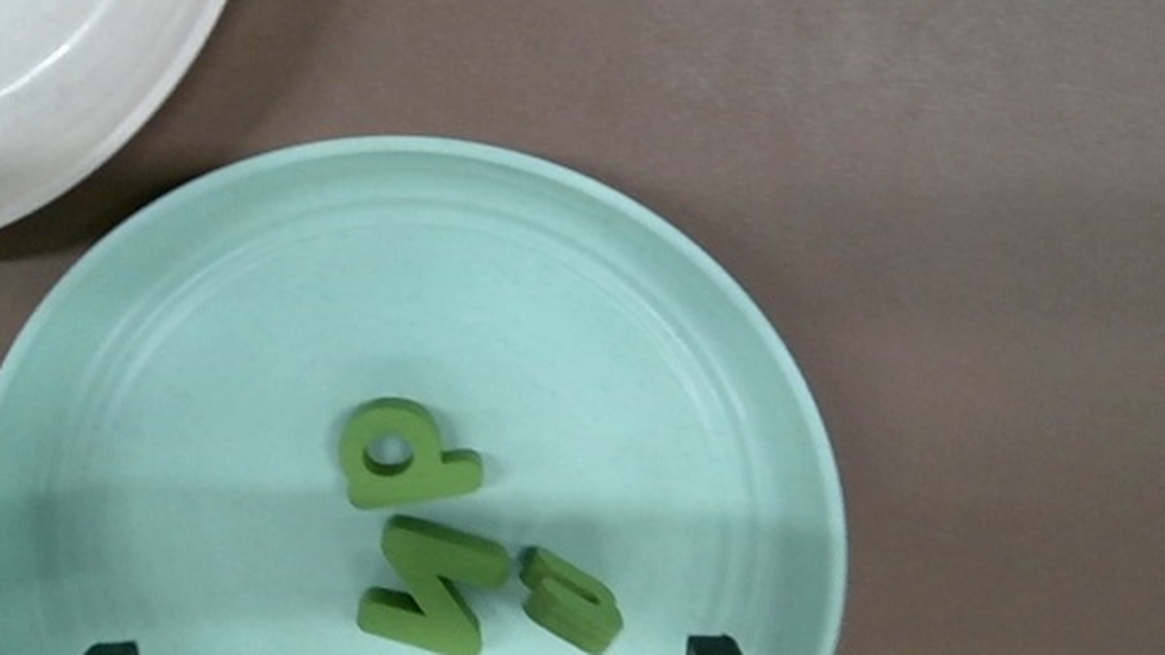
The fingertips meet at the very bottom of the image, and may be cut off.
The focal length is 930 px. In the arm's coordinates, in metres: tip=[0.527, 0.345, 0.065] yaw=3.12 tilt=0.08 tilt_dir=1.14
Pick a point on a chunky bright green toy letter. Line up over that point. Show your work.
Chunky bright green toy letter: pixel (432, 620)
Where the gripper would land: (438, 509)
Offset right in the picture ≈ -0.002 m
Offset up in the picture ≈ -0.026 m
Picture right, in the arm's axes = (cos(yaw), sin(yaw)) = (cos(3.12), sin(3.12)) = (-1.000, 0.022)
Picture up, in the arm's axes = (-sin(yaw), cos(yaw)) = (-0.022, -1.000)
Move = offset right × picture right + offset up × picture up = -0.002 × (-1.000, 0.022) + (-0.026) × (-0.022, -1.000) = (0.003, 0.026) m
Goal = tip + move = (0.527, 0.345) + (0.003, 0.026) = (0.530, 0.371) m
Distance to move = √(0.003² + 0.026²) = 0.026 m
Lined up before the move (within 0.02 m)? 0.026 ≥ 0.02, so no
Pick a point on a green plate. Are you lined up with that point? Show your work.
Green plate: pixel (156, 503)
Where the gripper would land: (438, 509)
Offset right in the picture ≈ -0.070 m
Offset up in the picture ≈ 0.002 m
Picture right, in the arm's axes = (cos(yaw), sin(yaw)) = (cos(3.12), sin(3.12)) = (-1.000, 0.022)
Picture up, in the arm's axes = (-sin(yaw), cos(yaw)) = (-0.022, -1.000)
Move = offset right × picture right + offset up × picture up = -0.070 × (-1.000, 0.022) + 0.002 × (-0.022, -1.000) = (0.070, -0.004) m
Goal = tip + move = (0.527, 0.345) + (0.070, -0.004) = (0.597, 0.341) m
Distance to move = √(0.070² + (-0.004)²) = 0.070 m
Lined up (within 0.02 m)? 0.070 ≥ 0.02, so no
